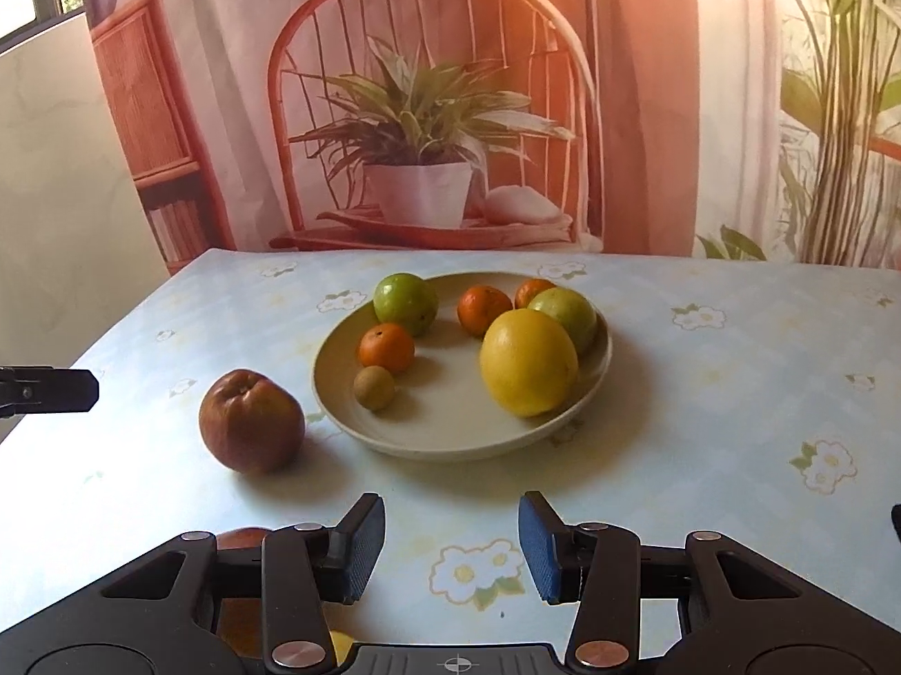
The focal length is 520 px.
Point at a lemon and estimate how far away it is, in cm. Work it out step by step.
Location: (527, 356)
Edges: (508, 311), (547, 411)
Size in pixels = sqrt((547 - 508)**2 + (411 - 311)**2) = 107 px
Real size ~ 6.1 cm
Depth = focal length * real size / size in pixels = 520 * 6.1 / 107 = 29.6 cm
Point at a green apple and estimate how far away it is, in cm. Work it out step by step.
Location: (404, 300)
Edges: (375, 288), (436, 315)
Size in pixels = sqrt((436 - 375)**2 + (315 - 288)**2) = 67 px
Real size ~ 4.9 cm
Depth = focal length * real size / size in pixels = 520 * 4.9 / 67 = 38.0 cm
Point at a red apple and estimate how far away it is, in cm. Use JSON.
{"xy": [251, 422], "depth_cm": 27.4}
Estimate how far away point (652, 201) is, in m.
0.528
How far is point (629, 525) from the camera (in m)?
0.240
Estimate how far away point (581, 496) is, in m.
0.260
